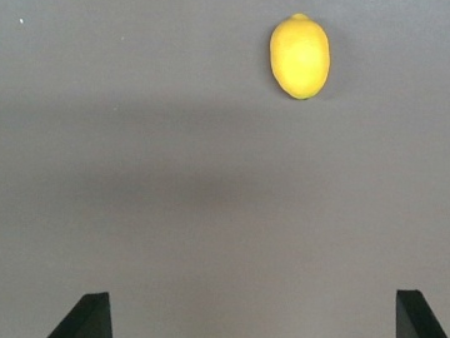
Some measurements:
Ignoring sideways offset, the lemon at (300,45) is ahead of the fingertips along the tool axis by 347 mm.
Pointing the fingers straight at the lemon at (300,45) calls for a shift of 29 mm to the right and 100 mm up.
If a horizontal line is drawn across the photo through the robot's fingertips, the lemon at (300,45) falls above it.
